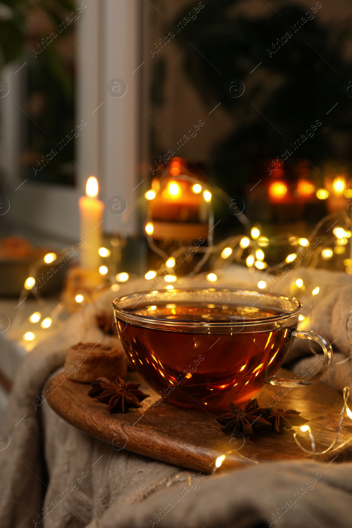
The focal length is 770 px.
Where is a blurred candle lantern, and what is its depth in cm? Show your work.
Location: (177, 209)
Endpoints: (181, 273), (184, 159)
Size in the image = sqrt((184 - 181)**2 + (273 - 159)**2) = 114 px
True size ~ 11.1 cm
Depth = focal length * true size / size in the image = 770 * 11.1 / 114 = 75.0 cm
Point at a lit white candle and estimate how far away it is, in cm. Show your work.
Location: (90, 225)
Endpoints: (89, 268), (92, 176)
Size in the image = sqrt((92 - 89)**2 + (268 - 176)**2) = 92 px
True size ~ 9.1 cm
Depth = focal length * true size / size in the image = 770 * 9.1 / 92 = 76.2 cm
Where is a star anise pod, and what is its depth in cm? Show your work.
Location: (119, 395)
Endpoints: (89, 391), (148, 397)
Size in the image = sqrt((148 - 89)**2 + (397 - 391)**2) = 59 px
True size ~ 3.5 cm
Depth = focal length * true size / size in the image = 770 * 3.5 / 59 = 45.7 cm
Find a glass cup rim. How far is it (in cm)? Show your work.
Location: (207, 326)
Endpoints: (114, 311), (297, 314)
Size in the image = sqrt((297 - 114)**2 + (314 - 311)**2) = 183 px
True size ~ 10.0 cm
Depth = focal length * true size / size in the image = 770 * 10.0 / 183 = 42.1 cm
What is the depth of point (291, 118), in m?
0.68
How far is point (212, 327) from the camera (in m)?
0.41
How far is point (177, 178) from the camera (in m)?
0.74
